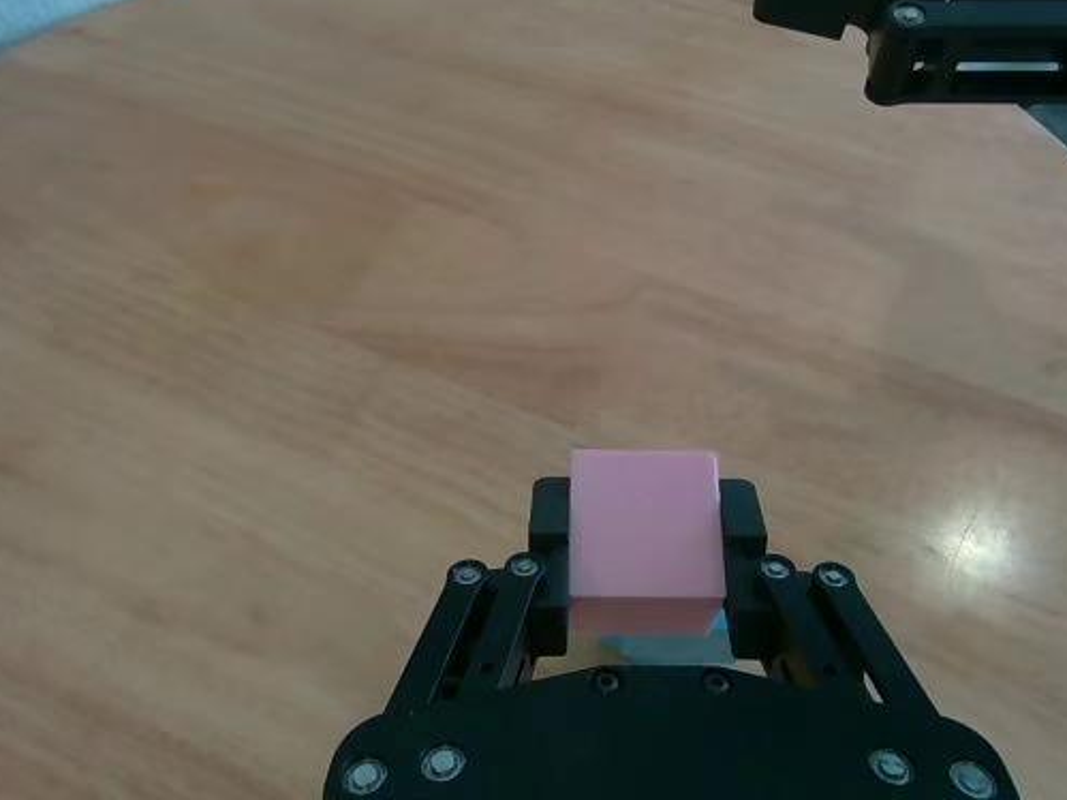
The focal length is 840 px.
how wide would u say the pink block at (646, 559) is
Round it.
3 cm
